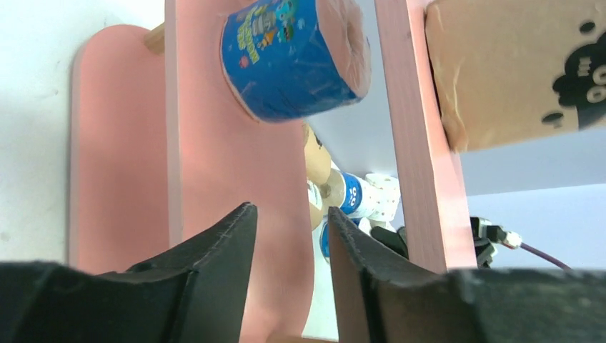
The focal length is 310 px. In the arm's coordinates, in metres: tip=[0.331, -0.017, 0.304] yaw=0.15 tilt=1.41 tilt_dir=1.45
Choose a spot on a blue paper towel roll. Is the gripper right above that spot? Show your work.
Blue paper towel roll: pixel (284, 76)
Where the gripper would land: (32, 247)
Offset right in the picture ≈ 0.046 m
Offset up in the picture ≈ 0.126 m
Picture right, in the arm's axes = (cos(yaw), sin(yaw)) = (cos(0.15), sin(0.15)) = (0.989, 0.149)
Picture up, in the arm's axes = (-sin(yaw), cos(yaw)) = (-0.149, 0.989)
Move = offset right × picture right + offset up × picture up = 0.046 × (0.989, 0.149) + 0.126 × (-0.149, 0.989) = (0.027, 0.131) m
New position = tip + move = (0.331, -0.017) + (0.027, 0.131) = (0.358, 0.114) m
Length of the move = √(0.027² + 0.131²) = 0.134 m
Lined up (within 0.02 m)? 0.134 ≥ 0.02, so no
